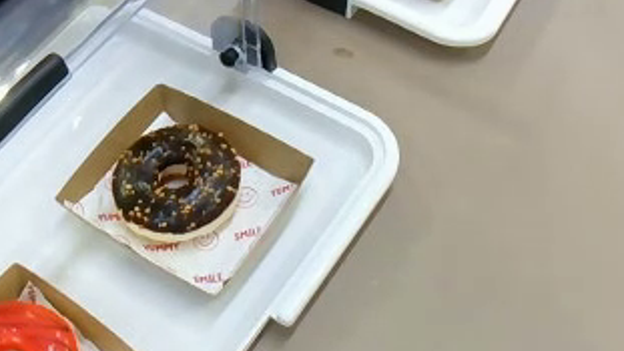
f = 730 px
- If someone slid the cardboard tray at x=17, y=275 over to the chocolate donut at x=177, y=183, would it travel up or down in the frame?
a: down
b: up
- b: up
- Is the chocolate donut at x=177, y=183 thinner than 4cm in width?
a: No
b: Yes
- a: No
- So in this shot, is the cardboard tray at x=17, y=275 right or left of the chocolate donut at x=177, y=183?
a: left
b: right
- a: left
